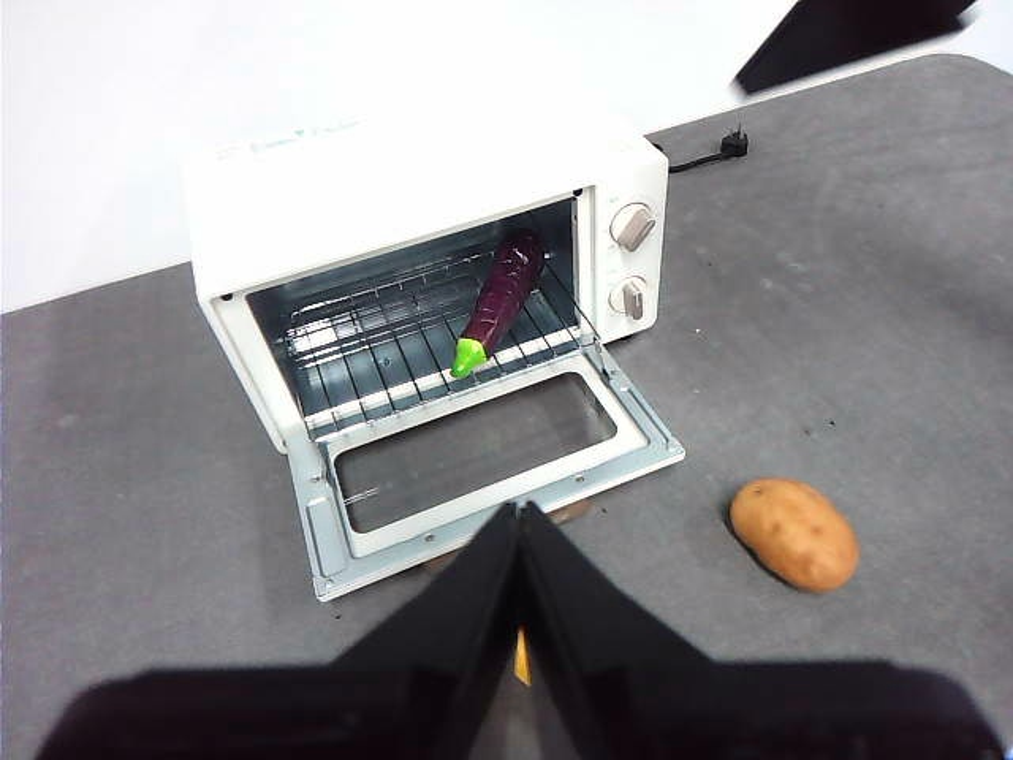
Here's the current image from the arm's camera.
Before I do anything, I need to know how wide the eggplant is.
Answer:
3.7 centimetres
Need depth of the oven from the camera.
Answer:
57.1 centimetres
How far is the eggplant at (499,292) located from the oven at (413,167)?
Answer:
12.2 centimetres
